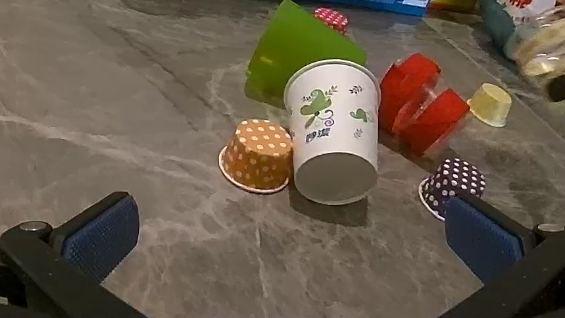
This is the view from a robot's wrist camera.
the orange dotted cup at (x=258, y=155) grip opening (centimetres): 4.8
